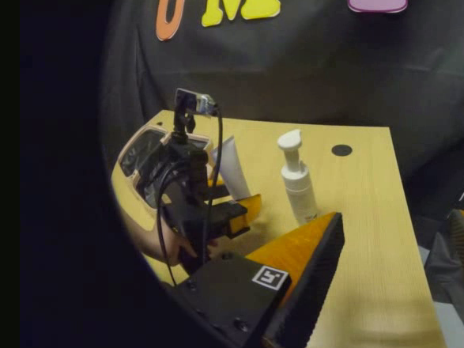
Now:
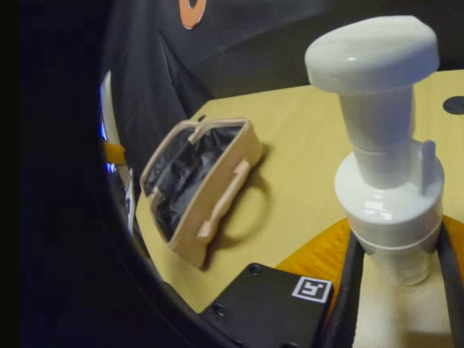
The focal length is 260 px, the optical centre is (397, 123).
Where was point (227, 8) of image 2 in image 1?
[195, 39]
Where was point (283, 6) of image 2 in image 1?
[232, 57]
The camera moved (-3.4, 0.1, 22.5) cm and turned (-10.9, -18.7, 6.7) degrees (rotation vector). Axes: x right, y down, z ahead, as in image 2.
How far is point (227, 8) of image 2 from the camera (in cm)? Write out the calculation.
Match in image 1: (195, 39)
Lens distortion: too large to triangulate
Depth by eye ≈ 54.4 cm
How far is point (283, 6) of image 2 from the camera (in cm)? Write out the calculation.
Match in image 1: (232, 57)
Lens distortion: too large to triangulate
Depth by eye ≈ 54.3 cm
